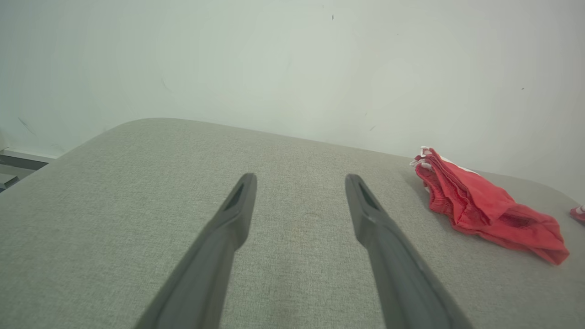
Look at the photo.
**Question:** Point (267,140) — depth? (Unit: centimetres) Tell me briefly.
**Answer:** In this image, the depth of point (267,140) is roughly 42.3 centimetres.

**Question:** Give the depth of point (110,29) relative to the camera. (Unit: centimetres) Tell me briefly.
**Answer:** The range from the camera to point (110,29) is 51.5 centimetres.

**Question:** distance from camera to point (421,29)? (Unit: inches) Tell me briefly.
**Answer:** Point (421,29) lies at roughly 20.5 inches from the camera.

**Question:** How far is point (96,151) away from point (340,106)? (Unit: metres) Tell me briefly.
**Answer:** Measured point to point, point (96,151) and point (340,106) are 0.544 metres apart.

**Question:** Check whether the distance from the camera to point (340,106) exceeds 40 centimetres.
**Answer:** Yes

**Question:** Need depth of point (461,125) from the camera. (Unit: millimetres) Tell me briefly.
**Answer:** Point (461,125) has a depth from the camera of 642 millimetres.

